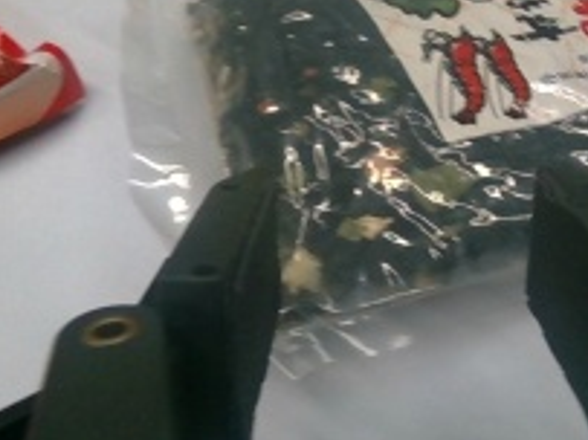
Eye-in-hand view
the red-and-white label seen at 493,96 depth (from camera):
172 mm
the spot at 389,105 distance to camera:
173 mm
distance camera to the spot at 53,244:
188 mm
